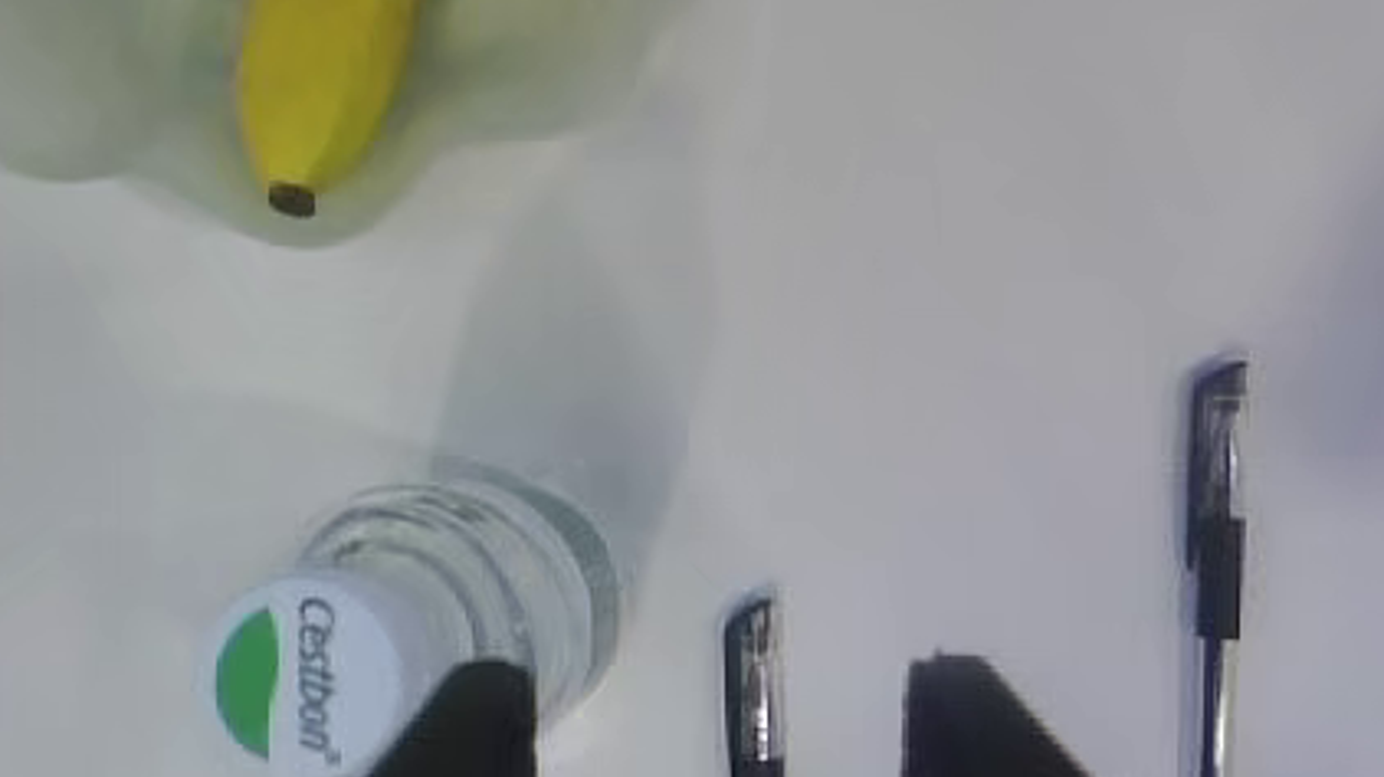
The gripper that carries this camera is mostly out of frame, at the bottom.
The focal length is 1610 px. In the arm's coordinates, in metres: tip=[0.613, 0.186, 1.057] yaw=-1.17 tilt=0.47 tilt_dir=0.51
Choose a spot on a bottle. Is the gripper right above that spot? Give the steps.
Bottle: at (431, 581)
Spot straight below the gripper: (763, 588)
Gap right in the picture ≈ -0.052 m
Gap up in the picture ≈ 0.008 m
Picture right, in the arm's axes = (cos(yaw), sin(yaw)) = (cos(-1.17), sin(-1.17)) = (0.390, -0.921)
Picture up, in the arm's axes = (-sin(yaw), cos(yaw)) = (0.921, 0.390)
Move = gap right × picture right + gap up × picture up = -0.052 × (0.390, -0.921) + 0.008 × (0.921, 0.390) = (-0.013, 0.051) m
Goal = tip + move = (0.613, 0.186) + (-0.013, 0.051) = (0.600, 0.237) m
Distance to move = √((-0.013)² + 0.051²) = 0.053 m
Lined up (within 0.02 m)? 0.053 ≥ 0.02, so no
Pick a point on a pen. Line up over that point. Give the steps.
Pen: at (749, 634)
Spot straight below the gripper: (763, 588)
Gap right in the picture ≈ -0.002 m
Gap up in the picture ≈ -0.011 m
Picture right, in the arm's axes = (cos(yaw), sin(yaw)) = (cos(-1.17), sin(-1.17)) = (0.390, -0.921)
Picture up, in the arm's axes = (-sin(yaw), cos(yaw)) = (0.921, 0.390)
Move = gap right × picture right + gap up × picture up = -0.002 × (0.390, -0.921) + (-0.011) × (0.921, 0.390) = (-0.011, -0.002) m
Goal = tip + move = (0.613, 0.186) + (-0.011, -0.002) = (0.602, 0.184) m
Distance to move = √((-0.011)² + (-0.002)²) = 0.011 m
Already lined up (within 0.02 m)? 0.011 < 0.02, so yes
